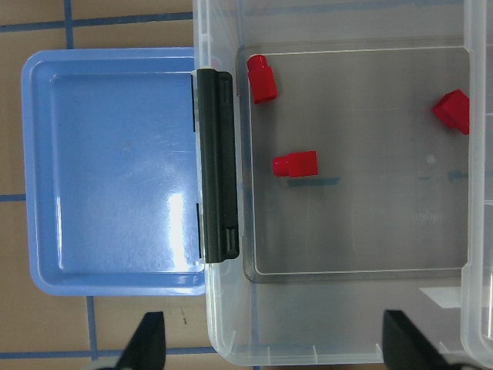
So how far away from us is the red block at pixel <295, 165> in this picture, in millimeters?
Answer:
About 463 millimeters from the camera.
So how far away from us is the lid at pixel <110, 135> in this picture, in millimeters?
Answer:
About 507 millimeters from the camera.
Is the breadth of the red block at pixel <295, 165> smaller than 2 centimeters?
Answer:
no
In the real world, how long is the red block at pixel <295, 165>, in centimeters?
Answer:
Estimated 5.8 centimeters.
